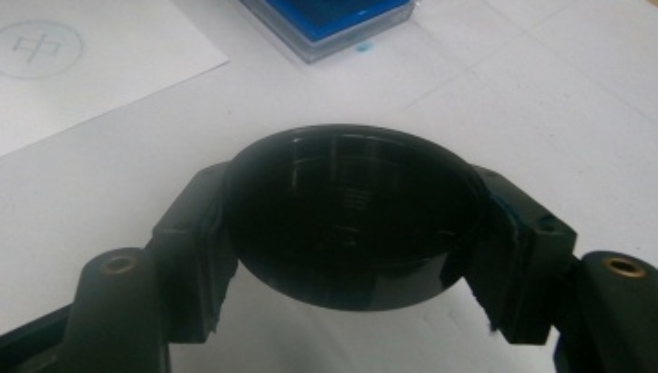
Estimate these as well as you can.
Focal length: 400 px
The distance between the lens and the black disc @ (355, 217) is 0.087 meters.
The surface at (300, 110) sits 0.191 meters from the camera.
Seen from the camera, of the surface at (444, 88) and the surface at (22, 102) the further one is the surface at (444, 88).
